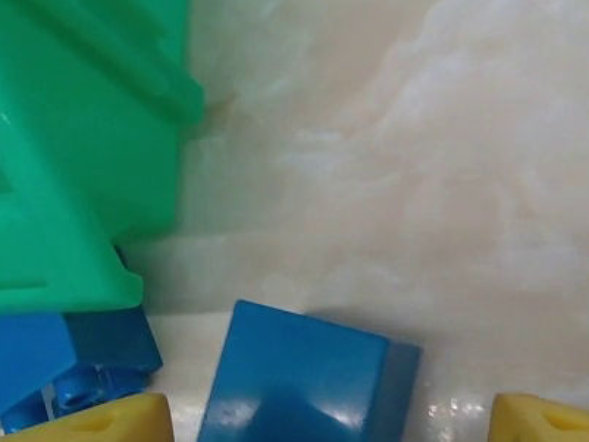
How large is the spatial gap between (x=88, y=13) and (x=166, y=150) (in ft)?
0.138

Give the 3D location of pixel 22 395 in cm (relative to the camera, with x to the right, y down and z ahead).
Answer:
(-5.9, 3.8, 13.0)

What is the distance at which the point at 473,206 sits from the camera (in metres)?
0.133

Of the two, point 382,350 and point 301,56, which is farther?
point 301,56

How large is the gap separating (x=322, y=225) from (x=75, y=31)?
0.071m

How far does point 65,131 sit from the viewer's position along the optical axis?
12.0cm

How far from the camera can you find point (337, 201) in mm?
147

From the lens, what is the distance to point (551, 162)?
0.420 feet

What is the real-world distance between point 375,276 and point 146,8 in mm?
88

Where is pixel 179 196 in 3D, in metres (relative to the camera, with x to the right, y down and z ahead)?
(-0.032, -0.007, 0.166)

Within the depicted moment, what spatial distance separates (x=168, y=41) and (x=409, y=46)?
0.065 m

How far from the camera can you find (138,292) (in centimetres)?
12.3

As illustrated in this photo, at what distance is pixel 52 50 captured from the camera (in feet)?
0.383

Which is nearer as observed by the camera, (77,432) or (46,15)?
(77,432)

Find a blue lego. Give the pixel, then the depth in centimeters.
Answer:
[300, 426], 10.4 centimeters

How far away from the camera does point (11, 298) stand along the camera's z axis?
12.7 cm

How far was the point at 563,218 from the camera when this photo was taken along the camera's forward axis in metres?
0.124

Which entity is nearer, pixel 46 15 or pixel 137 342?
pixel 46 15
